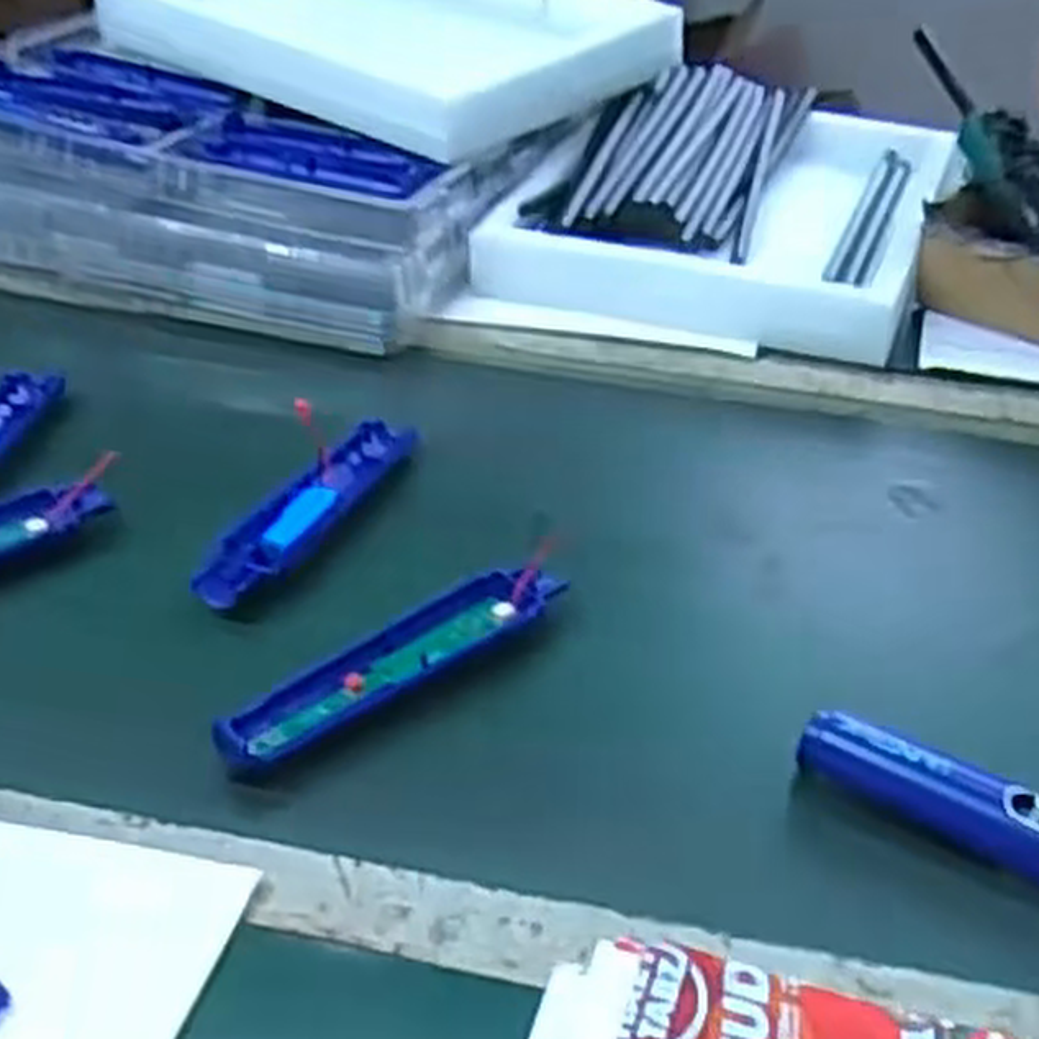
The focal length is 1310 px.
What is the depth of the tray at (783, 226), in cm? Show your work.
Opposite edges: (469, 232), (914, 307)
Physical span ≈ 34.1 cm
Apparent span = sqrt((914 - 469)^2 + (307 - 232)^2) = 451 px
Depth = focal length * physical span / apparent span = 1310 * 34.1 / 451 = 99.0 cm
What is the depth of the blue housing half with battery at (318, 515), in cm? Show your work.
Opposite edges: (202, 603), (402, 427)
Physical span ≈ 13.7 cm
Apparent span = sqrt((402 - 202)^2 + (603 - 427)^2) = 266 px
Depth = focal length * physical span / apparent span = 1310 * 13.7 / 266 = 67.5 cm
